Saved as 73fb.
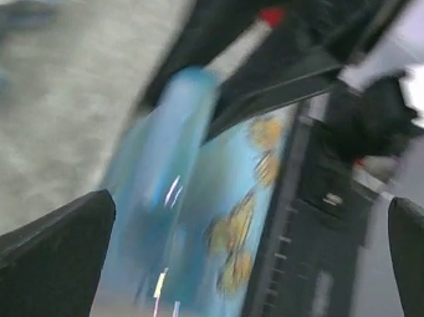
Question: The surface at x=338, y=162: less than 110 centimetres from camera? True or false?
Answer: True.

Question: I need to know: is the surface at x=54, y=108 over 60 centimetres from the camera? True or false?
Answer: False.

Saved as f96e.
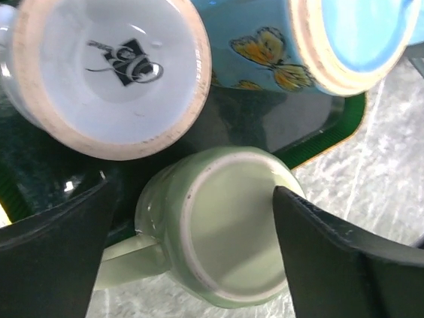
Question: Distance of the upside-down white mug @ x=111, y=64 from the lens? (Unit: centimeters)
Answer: 10.1

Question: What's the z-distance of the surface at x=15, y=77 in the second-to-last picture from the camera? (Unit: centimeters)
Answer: 46.5

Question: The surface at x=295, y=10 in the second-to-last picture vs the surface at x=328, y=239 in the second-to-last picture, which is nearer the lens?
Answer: surface at x=295, y=10 in the second-to-last picture

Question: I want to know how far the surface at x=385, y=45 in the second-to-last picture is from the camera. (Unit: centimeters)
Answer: 75.8

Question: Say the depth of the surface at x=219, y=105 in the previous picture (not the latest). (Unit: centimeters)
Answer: 19.5

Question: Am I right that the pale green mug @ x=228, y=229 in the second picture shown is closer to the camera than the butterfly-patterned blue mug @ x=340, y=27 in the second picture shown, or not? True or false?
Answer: False.

